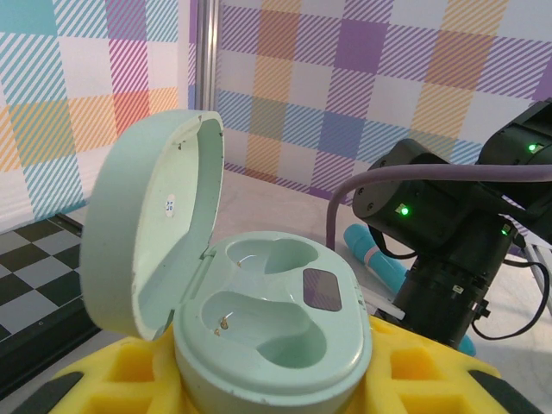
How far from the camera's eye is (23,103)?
466 mm

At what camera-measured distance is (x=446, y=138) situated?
0.643m

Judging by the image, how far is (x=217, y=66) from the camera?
0.791 metres

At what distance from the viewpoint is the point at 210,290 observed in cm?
7.3

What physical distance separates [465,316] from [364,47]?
1.832 ft

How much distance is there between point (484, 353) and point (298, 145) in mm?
533

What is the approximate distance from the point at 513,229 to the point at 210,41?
70.3 cm

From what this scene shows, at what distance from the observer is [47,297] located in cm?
32.3

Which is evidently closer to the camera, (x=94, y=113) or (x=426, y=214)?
(x=426, y=214)

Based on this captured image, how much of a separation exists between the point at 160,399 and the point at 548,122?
0.983 ft

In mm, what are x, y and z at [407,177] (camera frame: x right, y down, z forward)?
(85, -19, 210)

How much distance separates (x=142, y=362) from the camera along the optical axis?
0.070 metres

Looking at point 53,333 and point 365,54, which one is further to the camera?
point 365,54

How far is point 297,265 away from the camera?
3.88 inches

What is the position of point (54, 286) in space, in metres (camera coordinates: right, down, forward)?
(-0.217, 0.079, 0.337)

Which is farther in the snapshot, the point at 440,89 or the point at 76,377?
the point at 440,89

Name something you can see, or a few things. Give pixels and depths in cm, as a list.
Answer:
- mint-green charging case (274, 322): 7.0 cm

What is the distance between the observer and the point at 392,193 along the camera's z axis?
229 millimetres
